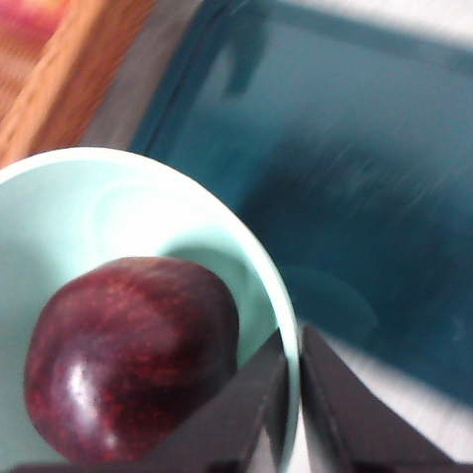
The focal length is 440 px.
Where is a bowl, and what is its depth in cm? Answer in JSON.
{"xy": [62, 212], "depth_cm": 14.7}
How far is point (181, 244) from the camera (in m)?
0.158
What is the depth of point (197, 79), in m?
0.268
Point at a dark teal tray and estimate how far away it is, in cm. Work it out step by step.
Location: (413, 176)
Endpoints: (349, 341), (429, 42)
Size in the image = sqrt((429 - 349)**2 + (341 - 42)**2) = 310 px
Physical size ~ 15.9 cm
Distance from the camera = focal length * physical size / size in the image = 440 * 15.9 / 310 = 22.6 cm
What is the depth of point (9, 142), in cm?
21.8
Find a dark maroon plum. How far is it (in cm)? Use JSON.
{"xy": [132, 349], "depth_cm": 11.2}
